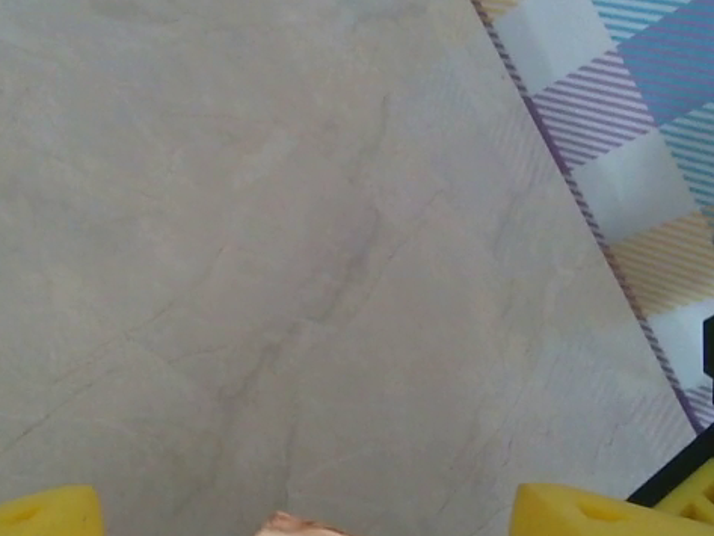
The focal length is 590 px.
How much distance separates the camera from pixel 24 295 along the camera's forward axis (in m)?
0.17

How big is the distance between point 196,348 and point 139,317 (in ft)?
0.08

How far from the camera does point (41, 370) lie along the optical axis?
0.16 m

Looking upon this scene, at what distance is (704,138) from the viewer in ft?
1.90

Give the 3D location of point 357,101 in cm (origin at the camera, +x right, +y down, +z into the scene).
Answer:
(-0.1, -9.7, 35.3)

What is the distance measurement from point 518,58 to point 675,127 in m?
0.17

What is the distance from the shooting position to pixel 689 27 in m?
0.56

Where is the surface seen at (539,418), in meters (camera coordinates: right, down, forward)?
(0.112, 0.094, 0.374)

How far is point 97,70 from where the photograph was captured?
0.722 feet

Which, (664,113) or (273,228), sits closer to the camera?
(273,228)

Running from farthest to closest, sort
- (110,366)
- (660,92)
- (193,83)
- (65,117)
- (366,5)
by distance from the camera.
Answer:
(660,92) > (366,5) > (193,83) > (65,117) > (110,366)

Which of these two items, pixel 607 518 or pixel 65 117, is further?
pixel 65 117

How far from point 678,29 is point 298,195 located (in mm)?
460

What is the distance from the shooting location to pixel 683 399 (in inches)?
25.75

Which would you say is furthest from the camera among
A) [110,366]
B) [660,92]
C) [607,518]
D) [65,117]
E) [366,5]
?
[660,92]

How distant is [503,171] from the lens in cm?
47.8

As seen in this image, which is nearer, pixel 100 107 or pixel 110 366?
pixel 110 366

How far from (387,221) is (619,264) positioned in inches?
16.27

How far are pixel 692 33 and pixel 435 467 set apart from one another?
19.11 inches

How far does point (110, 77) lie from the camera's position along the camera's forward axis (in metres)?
0.22

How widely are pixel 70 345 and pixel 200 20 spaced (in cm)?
17.3

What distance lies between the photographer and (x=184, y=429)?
192 mm

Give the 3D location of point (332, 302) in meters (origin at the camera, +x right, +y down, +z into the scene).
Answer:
(-0.011, 0.016, 0.271)
